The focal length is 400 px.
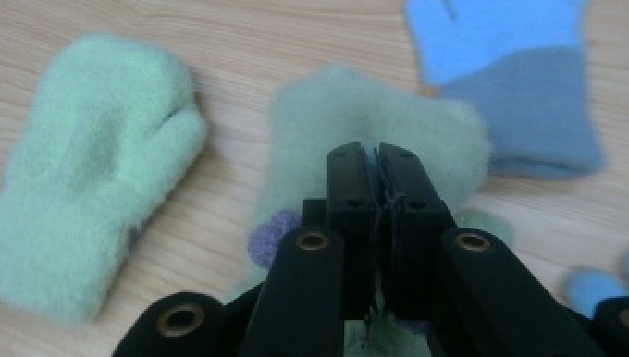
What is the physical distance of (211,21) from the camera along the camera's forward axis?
20.9cm

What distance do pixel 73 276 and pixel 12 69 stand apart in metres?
0.13

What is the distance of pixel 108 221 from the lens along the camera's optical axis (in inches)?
5.78

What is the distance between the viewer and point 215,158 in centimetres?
17.5

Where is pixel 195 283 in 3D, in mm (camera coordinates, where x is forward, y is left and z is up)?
(154, 44, -39)

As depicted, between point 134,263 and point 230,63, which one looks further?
point 230,63

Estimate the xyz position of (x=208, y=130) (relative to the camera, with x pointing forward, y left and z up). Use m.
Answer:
(0.181, 0.047, 0.022)

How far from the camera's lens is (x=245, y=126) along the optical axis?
18.0 centimetres

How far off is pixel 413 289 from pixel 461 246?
1.4 centimetres

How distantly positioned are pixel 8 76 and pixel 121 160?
0.331ft

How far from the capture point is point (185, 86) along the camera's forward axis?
16.8 cm

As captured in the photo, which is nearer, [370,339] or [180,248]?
[370,339]

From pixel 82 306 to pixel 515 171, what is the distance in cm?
16.2

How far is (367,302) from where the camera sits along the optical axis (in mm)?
79

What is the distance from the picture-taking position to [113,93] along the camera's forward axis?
0.16 m

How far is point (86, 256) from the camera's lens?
0.469 ft

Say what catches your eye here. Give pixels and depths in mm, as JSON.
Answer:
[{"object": "pale green mitten", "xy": [84, 180], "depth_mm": 154}]

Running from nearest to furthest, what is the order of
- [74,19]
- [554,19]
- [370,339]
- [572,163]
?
[370,339], [572,163], [554,19], [74,19]
